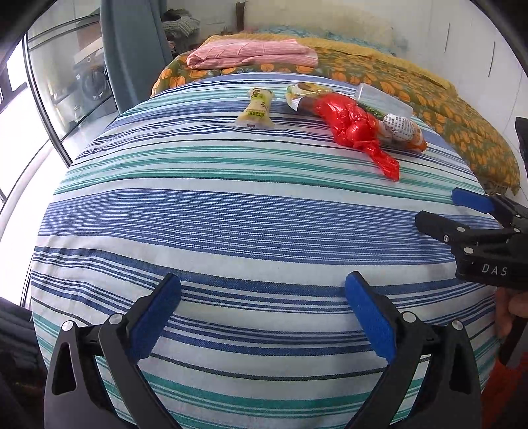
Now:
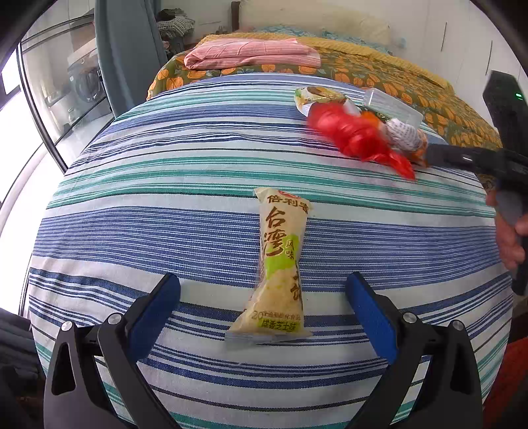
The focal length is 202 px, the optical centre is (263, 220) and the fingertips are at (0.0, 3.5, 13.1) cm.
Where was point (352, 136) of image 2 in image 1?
[339, 128]
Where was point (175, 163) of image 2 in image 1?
[171, 152]
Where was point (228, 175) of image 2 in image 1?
[217, 161]
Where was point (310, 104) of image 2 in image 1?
[299, 99]
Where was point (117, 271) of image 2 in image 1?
[114, 242]
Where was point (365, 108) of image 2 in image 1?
[355, 103]
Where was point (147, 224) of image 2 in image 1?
[143, 203]
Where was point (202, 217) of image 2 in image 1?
[190, 196]
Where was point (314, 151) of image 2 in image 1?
[299, 141]
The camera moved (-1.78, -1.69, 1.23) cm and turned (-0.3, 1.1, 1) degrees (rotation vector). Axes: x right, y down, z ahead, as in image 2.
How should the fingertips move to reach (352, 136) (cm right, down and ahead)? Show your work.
Same point in image 1: (339, 128)
Lens distortion: too large to triangulate
Depth by eye ≈ 17.1 cm
Right of the camera ≈ 8.6 cm
Down from the camera ≈ -8.3 cm
From the fingertips = (right, down, depth) − fingertips = (8.6, -8.3, 17.1) − (0.0, 3.5, 13.1) = (8.6, -11.8, 4.0) cm
Between the fingers? no
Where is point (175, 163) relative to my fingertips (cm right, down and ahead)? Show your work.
Same point in image 1: (171, 152)
Lens distortion: too large to triangulate
Depth by eye ≈ 17.8 cm
Right of the camera ≈ -8.6 cm
Down from the camera ≈ -5.6 cm
From the fingertips = (right, down, depth) − fingertips = (-8.6, -5.6, 17.8) − (0.0, 3.5, 13.1) = (-8.6, -9.1, 4.7) cm
Between the fingers? no
